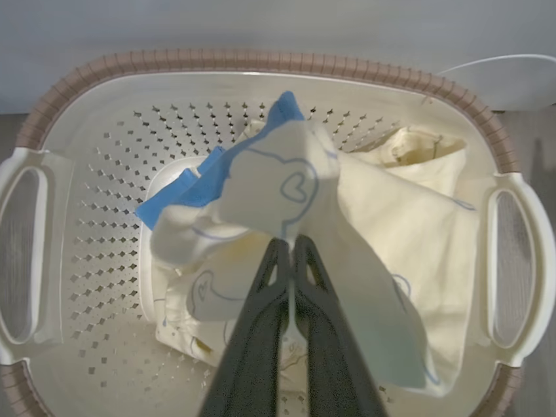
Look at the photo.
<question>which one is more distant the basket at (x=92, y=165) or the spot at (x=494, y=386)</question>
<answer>The basket at (x=92, y=165)</answer>
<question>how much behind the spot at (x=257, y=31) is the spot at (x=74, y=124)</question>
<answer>33 mm</answer>
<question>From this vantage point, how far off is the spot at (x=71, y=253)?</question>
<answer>237 mm</answer>
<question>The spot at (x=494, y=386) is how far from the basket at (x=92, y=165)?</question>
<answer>307 mm</answer>
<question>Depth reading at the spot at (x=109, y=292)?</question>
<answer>268 mm</answer>
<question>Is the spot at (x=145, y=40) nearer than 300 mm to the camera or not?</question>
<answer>Yes</answer>
